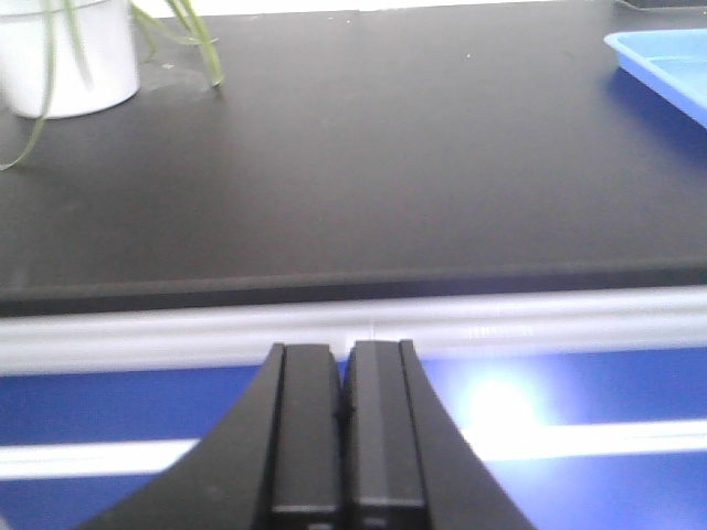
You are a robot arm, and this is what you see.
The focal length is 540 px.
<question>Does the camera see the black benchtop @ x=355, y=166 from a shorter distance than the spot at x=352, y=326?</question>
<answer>no</answer>
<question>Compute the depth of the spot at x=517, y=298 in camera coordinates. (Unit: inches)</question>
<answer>Estimated at 14.2 inches.</answer>
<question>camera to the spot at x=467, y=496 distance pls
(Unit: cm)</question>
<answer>Estimated at 7.2 centimetres.</answer>
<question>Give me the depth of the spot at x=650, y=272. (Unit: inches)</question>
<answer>Roughly 13.5 inches from the viewpoint.</answer>
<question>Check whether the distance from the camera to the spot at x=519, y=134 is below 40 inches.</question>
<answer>yes</answer>
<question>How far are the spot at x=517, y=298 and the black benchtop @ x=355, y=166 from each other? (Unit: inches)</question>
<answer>Roughly 7.0 inches.</answer>
